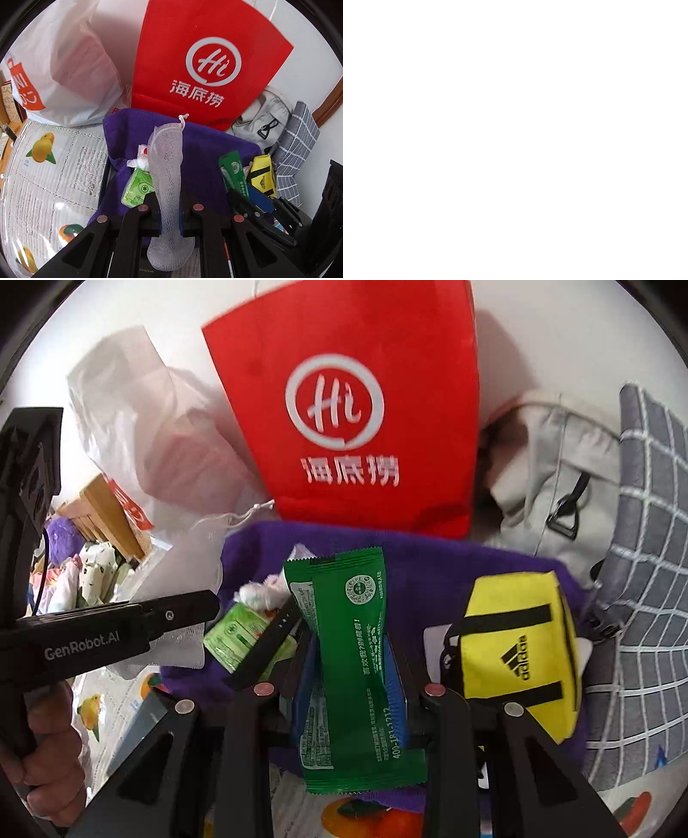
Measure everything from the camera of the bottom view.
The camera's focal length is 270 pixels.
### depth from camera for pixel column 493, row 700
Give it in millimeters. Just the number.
117

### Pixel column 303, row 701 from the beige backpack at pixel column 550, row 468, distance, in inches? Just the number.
9.7

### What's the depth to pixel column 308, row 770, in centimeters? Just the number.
9.3

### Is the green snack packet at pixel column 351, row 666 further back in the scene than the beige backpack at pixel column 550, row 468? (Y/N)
N

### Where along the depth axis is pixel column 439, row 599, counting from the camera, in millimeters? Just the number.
225

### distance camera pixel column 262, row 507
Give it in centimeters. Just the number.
32.4

